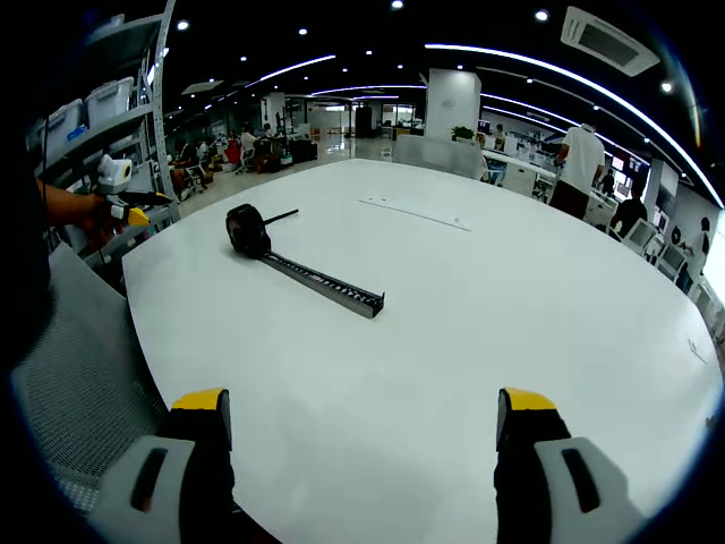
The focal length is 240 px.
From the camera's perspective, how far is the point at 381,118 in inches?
205.28

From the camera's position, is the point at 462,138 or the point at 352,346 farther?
the point at 462,138

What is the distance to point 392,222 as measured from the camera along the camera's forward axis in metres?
0.50

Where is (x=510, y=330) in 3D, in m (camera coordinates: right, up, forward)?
(0.186, -0.065, 0.265)

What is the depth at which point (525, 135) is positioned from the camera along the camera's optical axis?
4198mm

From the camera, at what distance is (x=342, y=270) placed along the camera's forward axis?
14.18 inches

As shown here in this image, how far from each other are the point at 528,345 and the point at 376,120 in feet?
21.73

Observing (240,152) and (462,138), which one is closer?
(462,138)

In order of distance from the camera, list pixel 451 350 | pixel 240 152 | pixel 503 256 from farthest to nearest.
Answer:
1. pixel 240 152
2. pixel 503 256
3. pixel 451 350

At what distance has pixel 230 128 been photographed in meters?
4.66

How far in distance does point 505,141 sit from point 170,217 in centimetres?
563.3

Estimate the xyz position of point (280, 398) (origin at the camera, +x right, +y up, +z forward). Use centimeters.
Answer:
(-8.1, -11.2, 19.6)

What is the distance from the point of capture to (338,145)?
5.22 meters

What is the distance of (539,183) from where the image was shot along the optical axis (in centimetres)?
215.2

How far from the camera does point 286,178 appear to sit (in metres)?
0.85

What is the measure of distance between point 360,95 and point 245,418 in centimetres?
696.6

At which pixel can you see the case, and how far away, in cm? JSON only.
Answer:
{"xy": [246, 227], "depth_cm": 35.6}

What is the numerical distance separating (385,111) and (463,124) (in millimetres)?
2088
